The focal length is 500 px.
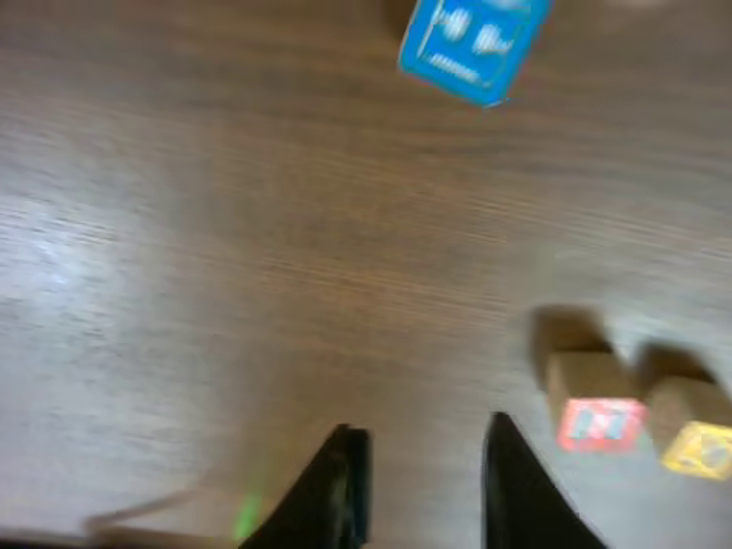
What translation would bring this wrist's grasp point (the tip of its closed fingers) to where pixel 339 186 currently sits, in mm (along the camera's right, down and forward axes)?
(-17, -67, 94)

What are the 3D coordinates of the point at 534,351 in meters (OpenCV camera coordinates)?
(0.078, 0.035, 0.221)

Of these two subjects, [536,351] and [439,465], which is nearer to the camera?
[536,351]

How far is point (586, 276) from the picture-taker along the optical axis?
198mm

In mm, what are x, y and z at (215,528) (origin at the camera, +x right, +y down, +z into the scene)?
(-94, 161, 321)

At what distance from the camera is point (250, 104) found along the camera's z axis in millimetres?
176

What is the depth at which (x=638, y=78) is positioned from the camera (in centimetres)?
15.7

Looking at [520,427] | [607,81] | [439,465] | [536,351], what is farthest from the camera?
[439,465]

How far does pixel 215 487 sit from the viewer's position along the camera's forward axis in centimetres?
29.7

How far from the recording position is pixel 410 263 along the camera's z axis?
20.3cm

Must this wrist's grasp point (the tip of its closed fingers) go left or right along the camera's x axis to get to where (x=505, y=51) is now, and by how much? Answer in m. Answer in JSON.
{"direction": "right", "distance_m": 0.030}

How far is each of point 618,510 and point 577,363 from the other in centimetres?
13.1

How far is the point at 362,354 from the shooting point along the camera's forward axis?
0.232m

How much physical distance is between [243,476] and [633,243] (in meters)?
0.240

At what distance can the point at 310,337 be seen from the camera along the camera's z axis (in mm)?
229

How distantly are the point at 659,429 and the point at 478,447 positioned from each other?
0.089m

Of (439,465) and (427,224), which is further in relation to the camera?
(439,465)

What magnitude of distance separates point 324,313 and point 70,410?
0.155 m

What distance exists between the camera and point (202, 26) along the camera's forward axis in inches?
6.48

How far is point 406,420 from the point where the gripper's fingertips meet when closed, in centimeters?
16.3

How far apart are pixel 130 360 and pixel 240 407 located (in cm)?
5.7

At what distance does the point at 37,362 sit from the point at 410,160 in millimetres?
209

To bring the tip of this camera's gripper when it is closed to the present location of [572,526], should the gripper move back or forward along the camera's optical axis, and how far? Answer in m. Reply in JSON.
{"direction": "back", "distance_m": 0.036}

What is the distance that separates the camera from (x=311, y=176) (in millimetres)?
188

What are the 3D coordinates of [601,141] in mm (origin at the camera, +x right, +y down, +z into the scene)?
(84, -47, 169)

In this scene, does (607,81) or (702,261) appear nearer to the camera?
(607,81)

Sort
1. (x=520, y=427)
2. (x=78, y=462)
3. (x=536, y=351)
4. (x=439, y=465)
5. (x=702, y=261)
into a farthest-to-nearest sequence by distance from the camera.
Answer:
1. (x=78, y=462)
2. (x=439, y=465)
3. (x=520, y=427)
4. (x=536, y=351)
5. (x=702, y=261)
